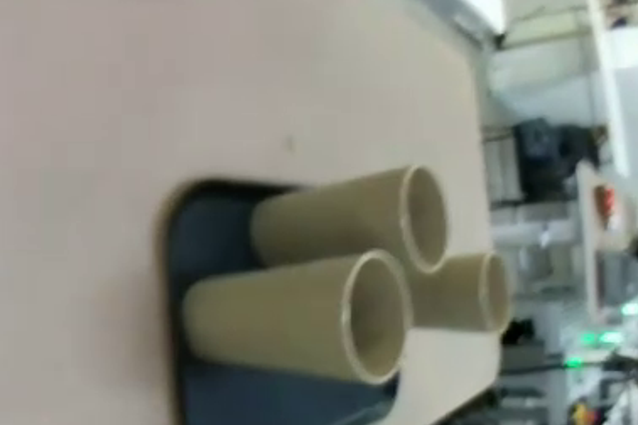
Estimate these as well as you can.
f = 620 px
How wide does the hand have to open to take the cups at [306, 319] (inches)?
2.9 inches
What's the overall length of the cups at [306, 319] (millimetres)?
167 millimetres
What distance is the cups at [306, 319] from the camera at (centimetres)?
38.1 centimetres
